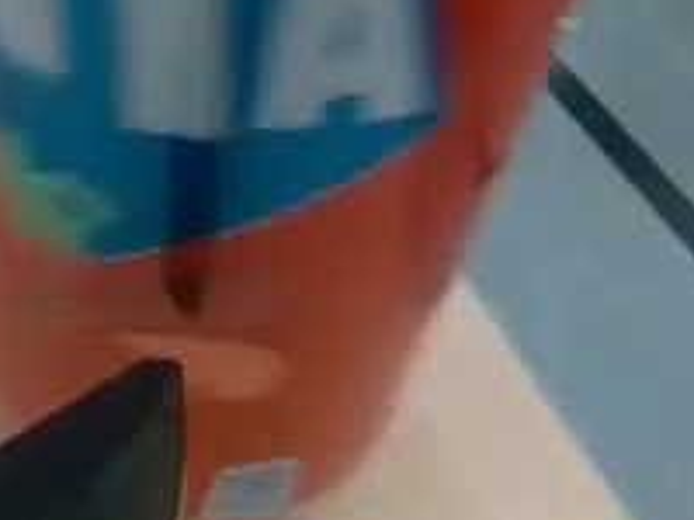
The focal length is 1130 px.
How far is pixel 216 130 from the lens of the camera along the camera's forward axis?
0.342ft

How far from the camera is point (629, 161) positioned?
5.362ft

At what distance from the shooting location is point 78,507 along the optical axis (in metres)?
0.077

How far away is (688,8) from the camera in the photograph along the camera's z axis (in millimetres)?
1922

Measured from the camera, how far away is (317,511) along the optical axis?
16.2 centimetres

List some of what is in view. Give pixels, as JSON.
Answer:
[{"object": "orange can", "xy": [279, 26]}]

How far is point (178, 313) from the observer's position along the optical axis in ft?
0.401

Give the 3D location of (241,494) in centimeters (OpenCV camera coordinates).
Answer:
(-1.3, 2.9, 14.4)

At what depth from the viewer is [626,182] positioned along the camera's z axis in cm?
161.1

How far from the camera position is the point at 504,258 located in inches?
58.11

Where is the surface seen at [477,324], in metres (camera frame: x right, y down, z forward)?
(0.022, 0.011, 0.188)
